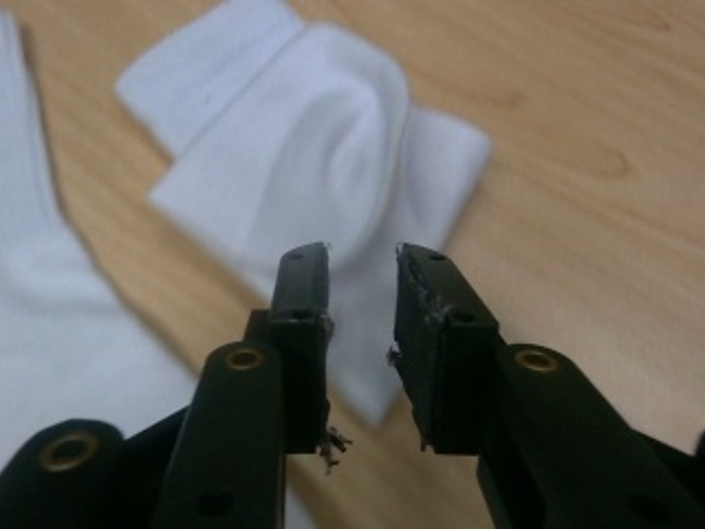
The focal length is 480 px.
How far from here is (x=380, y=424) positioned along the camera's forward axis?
13.5cm

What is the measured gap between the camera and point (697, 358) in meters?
0.146

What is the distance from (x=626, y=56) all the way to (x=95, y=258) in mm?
199

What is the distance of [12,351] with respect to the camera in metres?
0.133

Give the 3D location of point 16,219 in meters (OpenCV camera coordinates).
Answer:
(-0.110, -0.015, 0.147)

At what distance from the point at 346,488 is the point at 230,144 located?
10.5 centimetres

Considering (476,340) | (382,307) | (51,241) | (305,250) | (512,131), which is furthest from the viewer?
(512,131)

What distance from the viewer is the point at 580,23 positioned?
18.6cm

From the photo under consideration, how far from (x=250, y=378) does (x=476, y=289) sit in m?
0.098

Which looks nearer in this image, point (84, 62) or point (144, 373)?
point (144, 373)

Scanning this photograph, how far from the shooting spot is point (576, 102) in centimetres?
17.4

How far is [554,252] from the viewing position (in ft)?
0.508

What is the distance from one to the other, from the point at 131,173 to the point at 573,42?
16.7 centimetres

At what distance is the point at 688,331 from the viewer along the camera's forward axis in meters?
0.149

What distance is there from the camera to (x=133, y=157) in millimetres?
160

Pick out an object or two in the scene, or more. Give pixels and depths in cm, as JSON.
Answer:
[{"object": "folded sock", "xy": [311, 155], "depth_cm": 14.1}]

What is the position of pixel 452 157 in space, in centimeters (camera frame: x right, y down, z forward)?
(3.0, -3.2, 14.6)

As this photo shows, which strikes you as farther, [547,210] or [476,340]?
[547,210]
